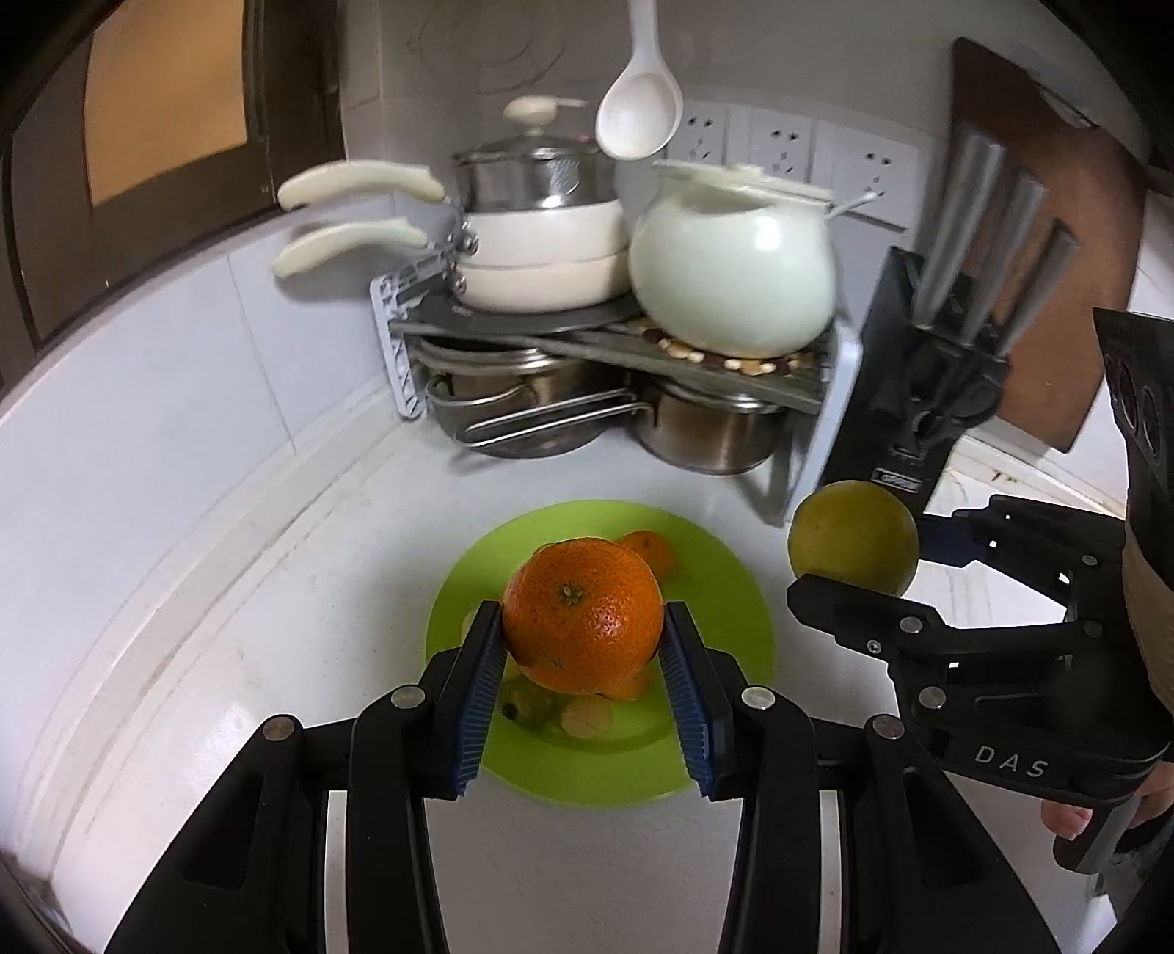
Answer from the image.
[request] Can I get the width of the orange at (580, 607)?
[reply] Roughly 39 millimeters
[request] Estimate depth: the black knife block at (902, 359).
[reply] Roughly 225 millimeters
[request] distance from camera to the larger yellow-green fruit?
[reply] Roughly 123 millimeters
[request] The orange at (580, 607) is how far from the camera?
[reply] Roughly 101 millimeters
